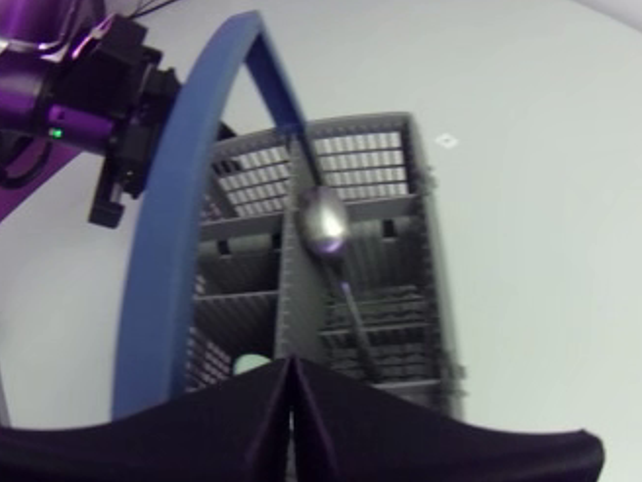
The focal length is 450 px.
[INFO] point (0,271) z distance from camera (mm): 461
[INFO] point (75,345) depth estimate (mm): 366
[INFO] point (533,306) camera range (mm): 291
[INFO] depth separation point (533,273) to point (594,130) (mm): 61
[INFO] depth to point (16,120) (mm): 238
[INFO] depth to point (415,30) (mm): 525
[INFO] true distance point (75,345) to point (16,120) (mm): 223
